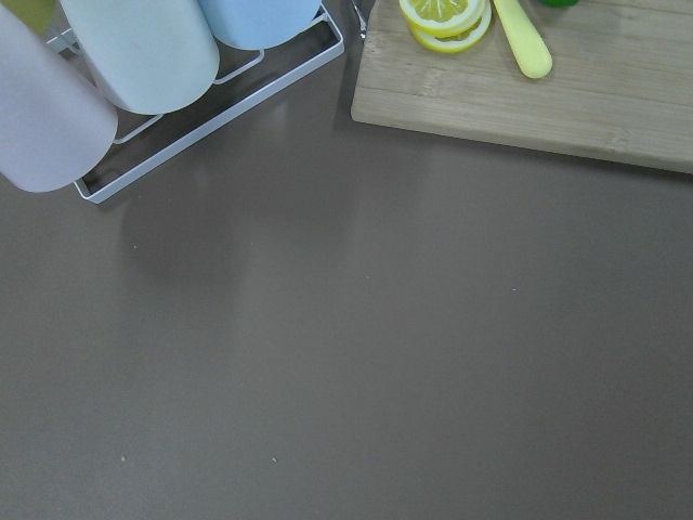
The distance separating the surface at column 96, row 168 and the surface at column 131, row 463 is roughly 0.221 meters.
Between the surface at column 87, row 242 and the surface at column 86, row 128, the distance is 0.126 meters.
Looking through the camera, the surface at column 96, row 168 is about 0.387 meters away.
From the viewpoint of this photo, the surface at column 131, row 463 is 0.359 meters away.
